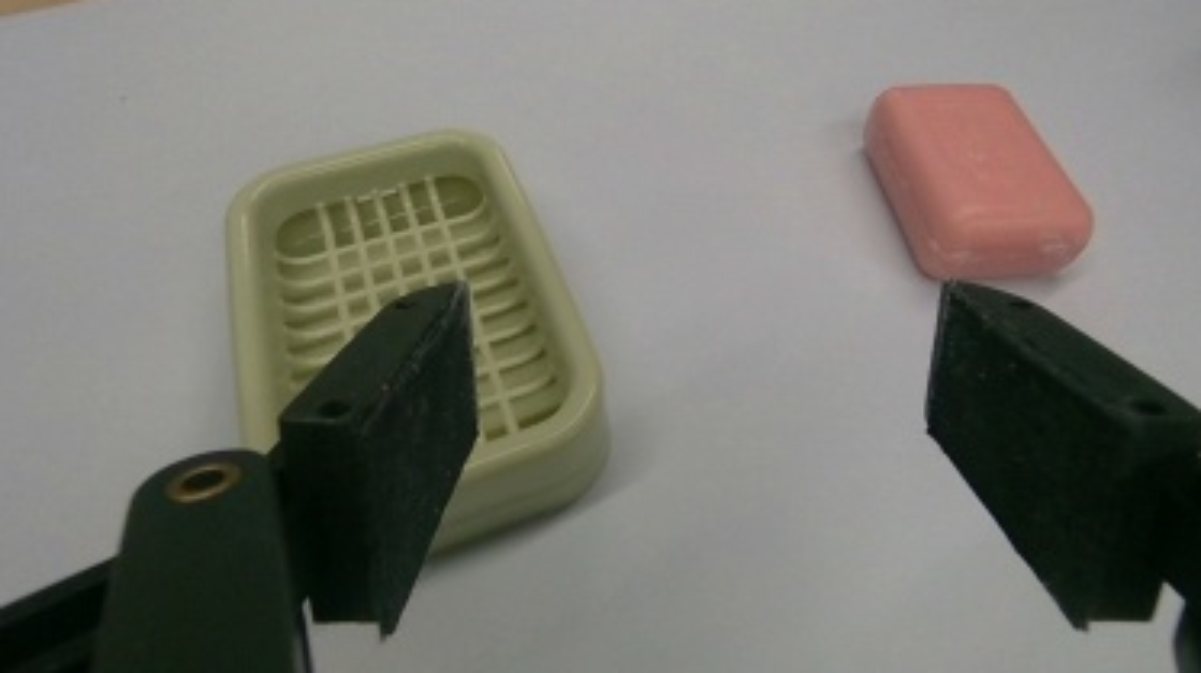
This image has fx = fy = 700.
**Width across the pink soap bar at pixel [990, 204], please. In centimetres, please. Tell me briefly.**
Maybe 5.5 cm.

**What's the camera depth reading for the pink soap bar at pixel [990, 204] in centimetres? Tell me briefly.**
The camera is 22.1 cm from the pink soap bar at pixel [990, 204].

